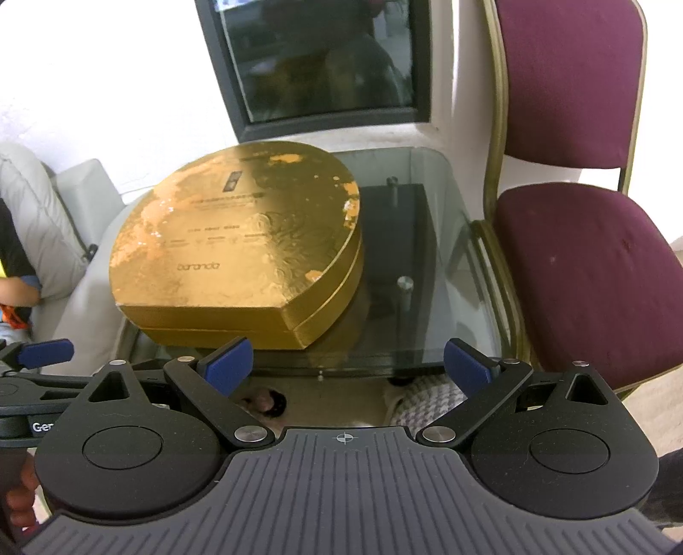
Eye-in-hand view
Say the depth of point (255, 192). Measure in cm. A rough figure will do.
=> Estimated at 40 centimetres.
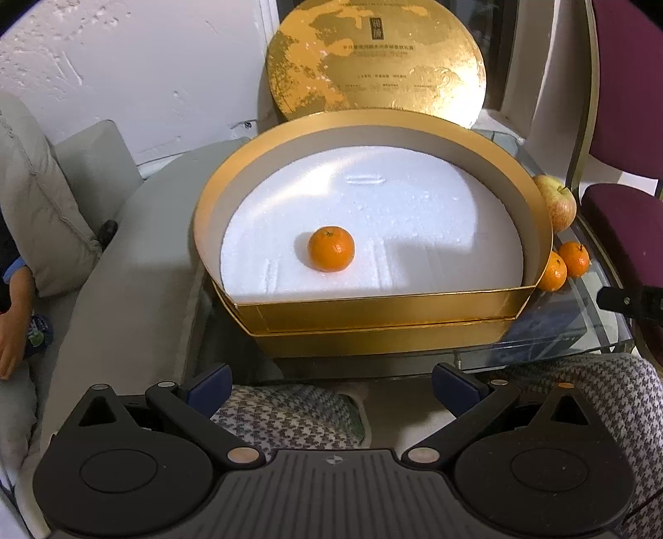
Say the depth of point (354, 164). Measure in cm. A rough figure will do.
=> Estimated at 40 centimetres.
